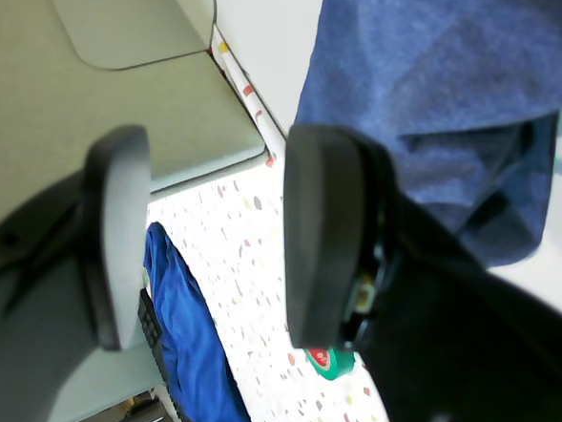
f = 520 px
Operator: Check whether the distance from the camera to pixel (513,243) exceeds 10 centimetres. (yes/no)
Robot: yes
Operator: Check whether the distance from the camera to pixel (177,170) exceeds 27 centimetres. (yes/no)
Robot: yes
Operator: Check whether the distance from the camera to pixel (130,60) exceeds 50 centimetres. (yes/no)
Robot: no
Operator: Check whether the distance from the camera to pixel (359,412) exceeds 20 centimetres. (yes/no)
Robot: yes
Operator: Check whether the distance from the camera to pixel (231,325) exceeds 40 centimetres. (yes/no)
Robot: yes
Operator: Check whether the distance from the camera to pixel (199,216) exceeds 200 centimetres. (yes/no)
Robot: no
